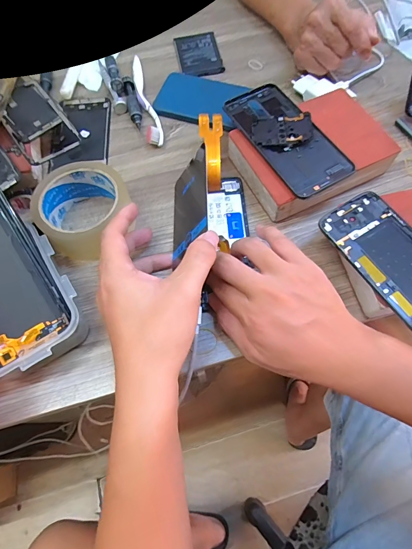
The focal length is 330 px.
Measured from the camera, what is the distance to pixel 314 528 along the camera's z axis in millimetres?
507

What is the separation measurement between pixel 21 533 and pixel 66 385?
86.7 centimetres

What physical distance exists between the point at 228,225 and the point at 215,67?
269mm

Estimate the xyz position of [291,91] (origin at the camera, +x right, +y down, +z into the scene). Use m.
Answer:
(0.119, -0.255, 0.459)

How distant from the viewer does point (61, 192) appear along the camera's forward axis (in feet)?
1.215

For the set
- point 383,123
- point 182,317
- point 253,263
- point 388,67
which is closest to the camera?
point 182,317

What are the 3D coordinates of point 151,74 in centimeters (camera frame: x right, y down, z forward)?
(-7.9, -29.1, 48.0)

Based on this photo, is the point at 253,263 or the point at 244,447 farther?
the point at 244,447

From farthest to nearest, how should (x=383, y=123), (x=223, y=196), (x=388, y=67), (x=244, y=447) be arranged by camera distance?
(x=244, y=447) > (x=388, y=67) > (x=383, y=123) > (x=223, y=196)

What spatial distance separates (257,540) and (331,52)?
1.064 m

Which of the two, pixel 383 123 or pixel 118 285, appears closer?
pixel 118 285

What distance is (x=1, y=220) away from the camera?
0.299 metres

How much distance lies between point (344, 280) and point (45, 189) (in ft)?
1.083

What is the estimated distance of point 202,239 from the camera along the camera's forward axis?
271 mm

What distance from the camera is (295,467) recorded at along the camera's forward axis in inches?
35.24

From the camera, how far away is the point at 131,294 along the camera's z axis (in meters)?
0.254

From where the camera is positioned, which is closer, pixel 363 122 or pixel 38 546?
pixel 363 122

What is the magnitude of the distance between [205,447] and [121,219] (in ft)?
2.889

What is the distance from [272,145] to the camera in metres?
0.370

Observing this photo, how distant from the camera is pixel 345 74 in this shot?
47.9 centimetres

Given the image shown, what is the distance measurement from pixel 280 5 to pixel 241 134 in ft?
0.804

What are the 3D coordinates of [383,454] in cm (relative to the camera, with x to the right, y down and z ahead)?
(23.9, 24.1, 44.4)

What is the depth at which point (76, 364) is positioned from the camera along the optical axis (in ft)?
1.070
